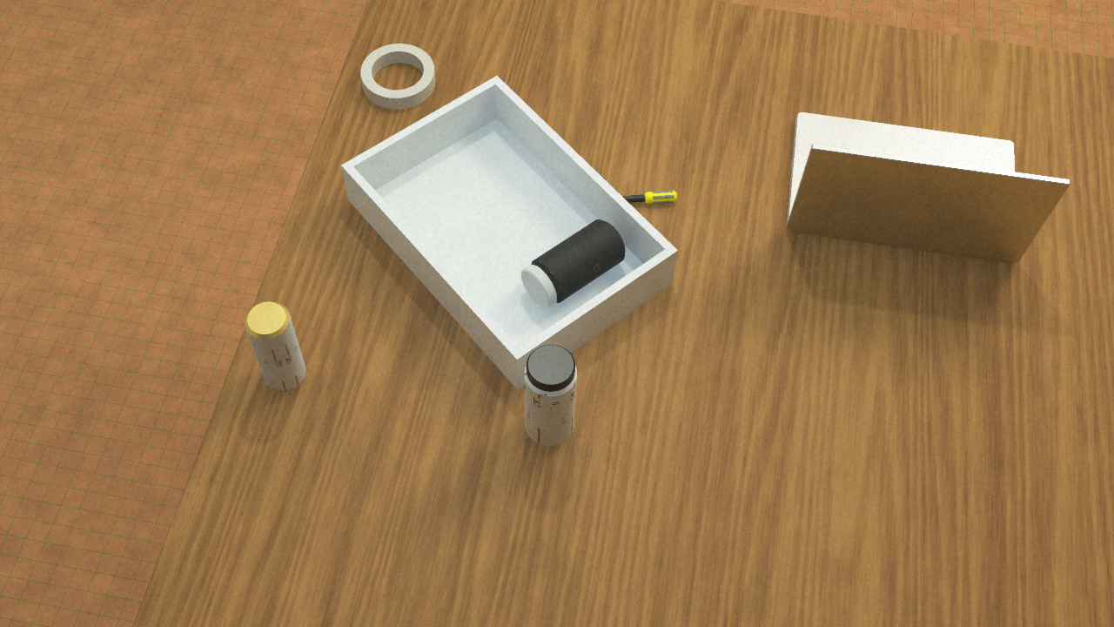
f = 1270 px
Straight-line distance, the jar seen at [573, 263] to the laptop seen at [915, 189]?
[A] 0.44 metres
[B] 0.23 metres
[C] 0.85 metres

[A]

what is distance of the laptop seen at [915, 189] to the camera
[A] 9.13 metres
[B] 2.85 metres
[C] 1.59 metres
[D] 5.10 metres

[C]

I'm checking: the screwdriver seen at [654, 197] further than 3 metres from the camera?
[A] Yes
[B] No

[B]

